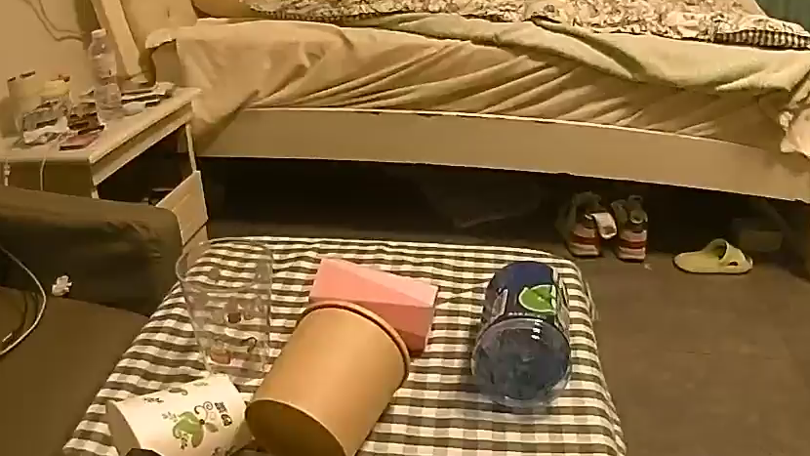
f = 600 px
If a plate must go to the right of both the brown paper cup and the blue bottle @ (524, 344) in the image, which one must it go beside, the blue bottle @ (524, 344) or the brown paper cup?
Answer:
the blue bottle
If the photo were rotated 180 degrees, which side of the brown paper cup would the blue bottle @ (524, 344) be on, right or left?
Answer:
left
